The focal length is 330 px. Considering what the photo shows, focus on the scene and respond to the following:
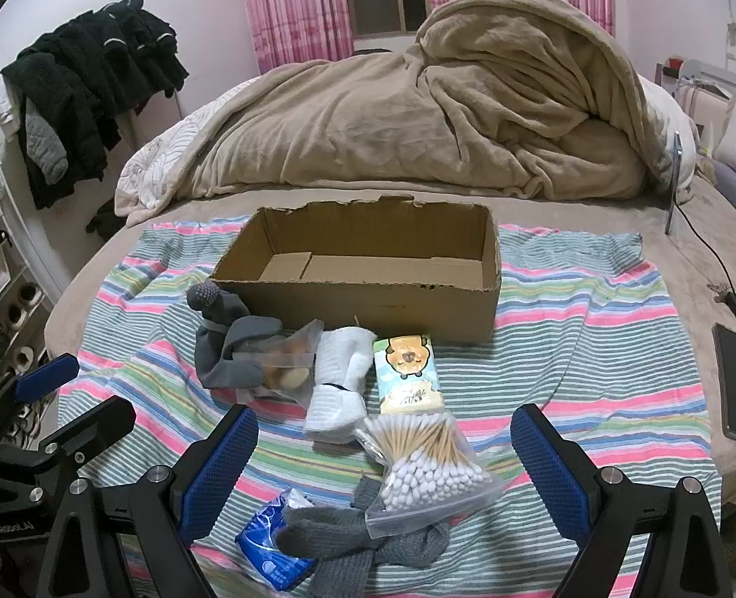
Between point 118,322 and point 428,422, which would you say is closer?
point 428,422

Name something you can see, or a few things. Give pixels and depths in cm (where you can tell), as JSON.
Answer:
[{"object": "heaped beige plush blanket", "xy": [441, 115], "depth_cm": 48.3}, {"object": "rolled white sock", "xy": [338, 384], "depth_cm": 23.5}, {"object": "open brown cardboard box", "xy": [366, 289], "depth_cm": 24.4}, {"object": "cartoon bear", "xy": [406, 369], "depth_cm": 23.8}, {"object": "knitted grey sock", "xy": [346, 543], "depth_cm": 13.7}, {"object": "dark phone", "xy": [735, 384]}]

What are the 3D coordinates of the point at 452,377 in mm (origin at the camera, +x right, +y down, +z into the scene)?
(68, 63, 251)

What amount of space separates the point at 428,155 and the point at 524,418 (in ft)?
1.601

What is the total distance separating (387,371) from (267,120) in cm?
58.9

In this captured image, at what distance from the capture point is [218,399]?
277mm

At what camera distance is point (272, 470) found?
0.241 m

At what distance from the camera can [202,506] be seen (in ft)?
0.218

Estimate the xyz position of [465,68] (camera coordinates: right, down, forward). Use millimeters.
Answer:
(163, -404, 446)

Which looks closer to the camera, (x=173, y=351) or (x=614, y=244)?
(x=173, y=351)

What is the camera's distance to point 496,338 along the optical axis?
0.266m

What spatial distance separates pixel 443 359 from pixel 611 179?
1.664 ft

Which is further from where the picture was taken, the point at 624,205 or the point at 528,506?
the point at 624,205

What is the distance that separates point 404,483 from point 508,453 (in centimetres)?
8.8

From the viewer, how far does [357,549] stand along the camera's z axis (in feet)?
0.485

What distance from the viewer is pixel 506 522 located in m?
0.156

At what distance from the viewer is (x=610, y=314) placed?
0.271 meters

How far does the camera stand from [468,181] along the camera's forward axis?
510mm
